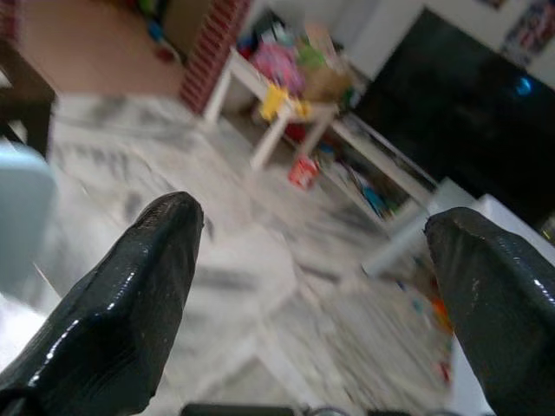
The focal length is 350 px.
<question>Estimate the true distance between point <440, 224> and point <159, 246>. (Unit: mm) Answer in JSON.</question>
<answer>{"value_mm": 78}</answer>
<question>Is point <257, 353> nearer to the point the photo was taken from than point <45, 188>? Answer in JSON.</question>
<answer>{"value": false}</answer>
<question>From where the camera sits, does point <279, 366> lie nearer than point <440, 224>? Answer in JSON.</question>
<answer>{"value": false}</answer>
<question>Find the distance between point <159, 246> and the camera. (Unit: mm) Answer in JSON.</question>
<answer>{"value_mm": 72}</answer>
